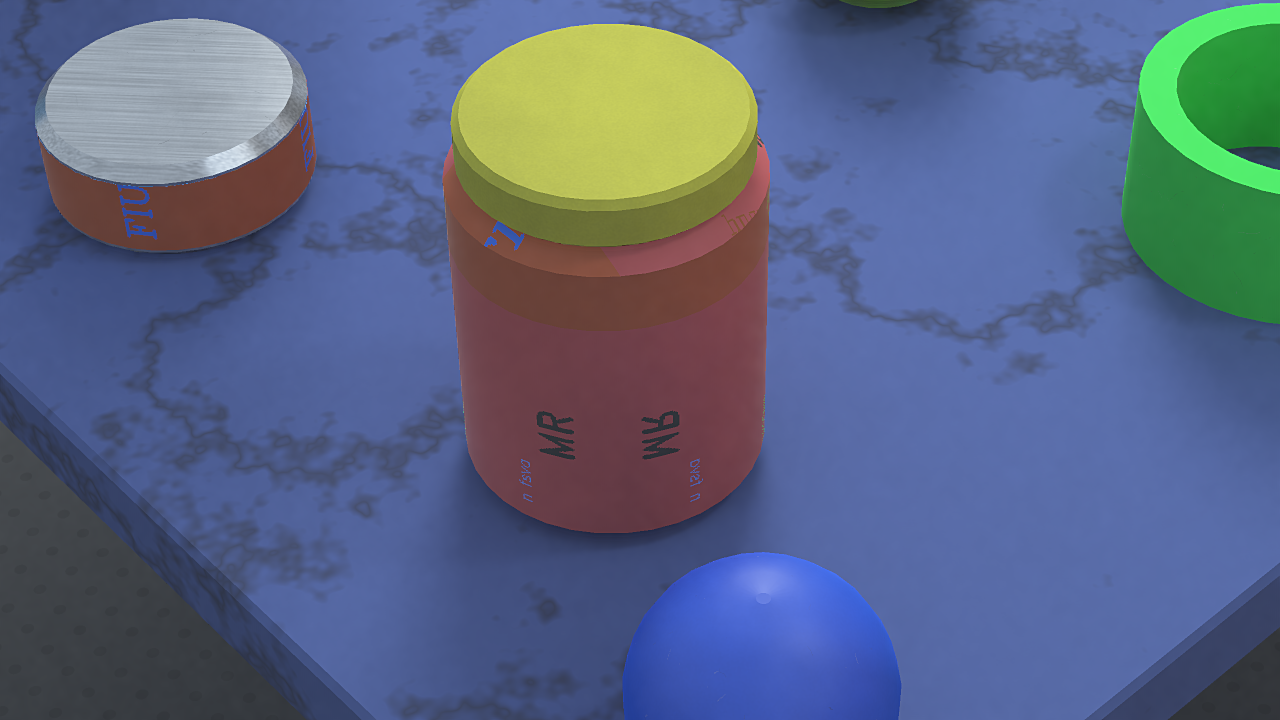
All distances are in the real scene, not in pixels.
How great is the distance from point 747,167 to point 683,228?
0.025 m

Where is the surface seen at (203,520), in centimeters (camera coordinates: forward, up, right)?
(68.4, -4.4, -12.1)

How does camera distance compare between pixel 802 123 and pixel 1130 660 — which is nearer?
pixel 1130 660

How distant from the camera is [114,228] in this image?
0.760m

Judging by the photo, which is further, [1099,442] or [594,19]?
[594,19]

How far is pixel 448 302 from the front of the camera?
75.0 centimetres

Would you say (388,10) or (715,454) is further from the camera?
(388,10)

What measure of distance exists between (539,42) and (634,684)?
0.572 ft

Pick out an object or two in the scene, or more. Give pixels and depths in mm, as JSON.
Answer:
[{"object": "jar", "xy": [609, 275], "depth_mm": 608}]

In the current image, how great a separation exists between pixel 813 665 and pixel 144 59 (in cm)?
34.0

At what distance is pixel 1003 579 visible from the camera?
0.663m

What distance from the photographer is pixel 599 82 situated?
633 millimetres

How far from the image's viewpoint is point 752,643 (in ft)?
1.848

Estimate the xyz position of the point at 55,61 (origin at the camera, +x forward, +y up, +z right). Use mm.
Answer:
(846, 102, -200)

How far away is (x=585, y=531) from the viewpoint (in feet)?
2.199

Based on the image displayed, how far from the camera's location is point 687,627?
57.1 cm

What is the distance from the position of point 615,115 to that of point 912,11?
0.862 feet

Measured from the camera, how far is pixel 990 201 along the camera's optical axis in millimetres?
781
